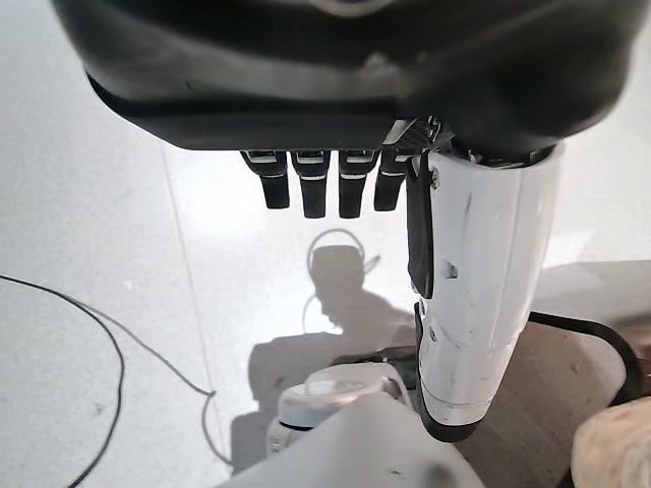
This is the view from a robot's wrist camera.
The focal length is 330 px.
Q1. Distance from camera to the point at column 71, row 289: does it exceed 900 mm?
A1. nope

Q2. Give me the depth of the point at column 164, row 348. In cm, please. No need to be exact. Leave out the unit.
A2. 54

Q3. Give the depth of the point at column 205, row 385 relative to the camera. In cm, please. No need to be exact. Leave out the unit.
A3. 52

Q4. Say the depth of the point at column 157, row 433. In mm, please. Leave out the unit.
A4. 511

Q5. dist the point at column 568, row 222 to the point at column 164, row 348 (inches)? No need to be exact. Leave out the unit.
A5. 28

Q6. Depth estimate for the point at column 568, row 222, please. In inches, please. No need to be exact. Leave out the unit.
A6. 23

